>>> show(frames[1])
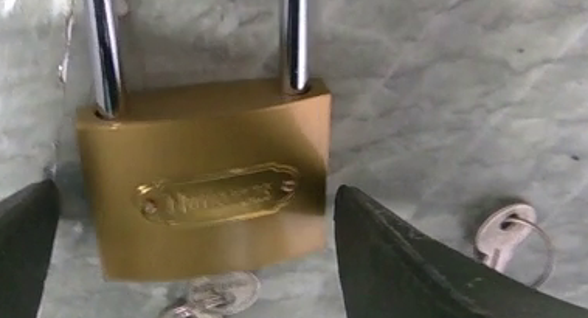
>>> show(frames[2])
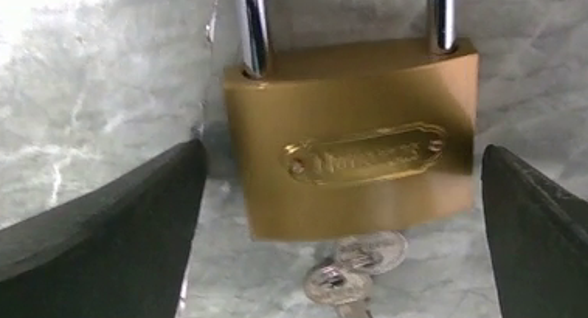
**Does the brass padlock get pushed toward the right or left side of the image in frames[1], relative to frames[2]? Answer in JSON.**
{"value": "left"}

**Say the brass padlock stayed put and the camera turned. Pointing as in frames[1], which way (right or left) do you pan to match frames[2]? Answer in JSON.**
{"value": "left"}

